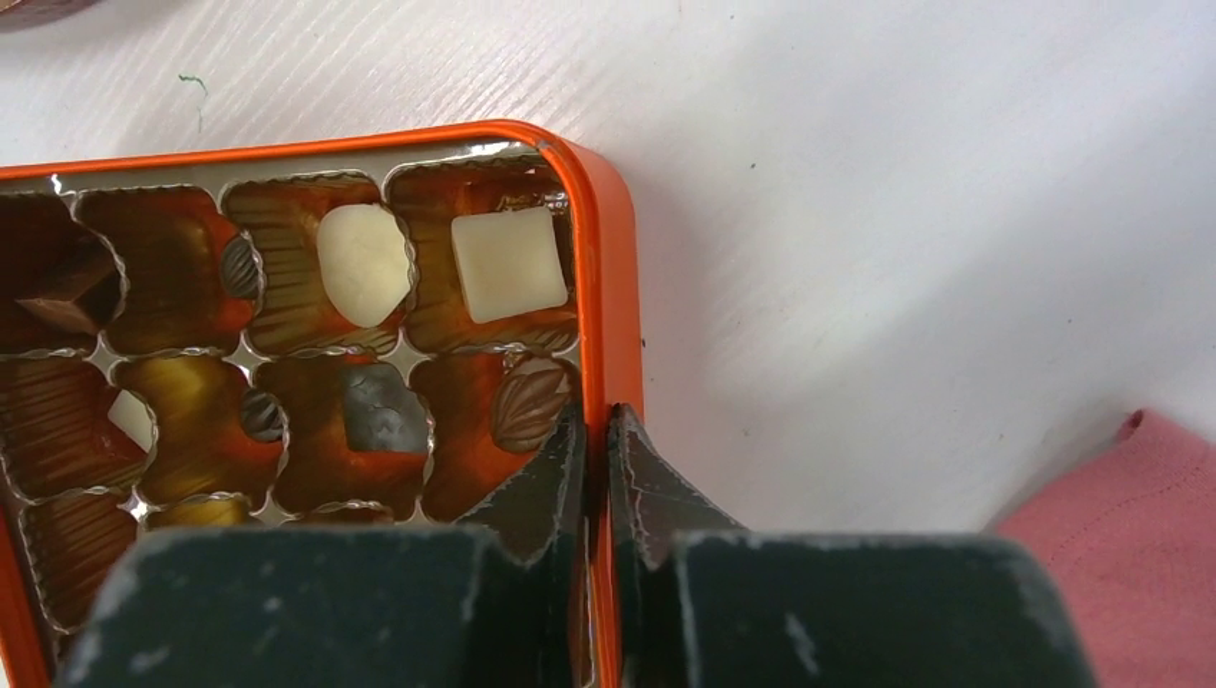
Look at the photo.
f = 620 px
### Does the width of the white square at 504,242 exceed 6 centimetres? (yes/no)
no

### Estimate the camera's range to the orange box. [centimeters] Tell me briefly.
About 15.7 centimetres from the camera.

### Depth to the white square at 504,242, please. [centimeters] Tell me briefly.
Roughly 15.6 centimetres from the viewpoint.

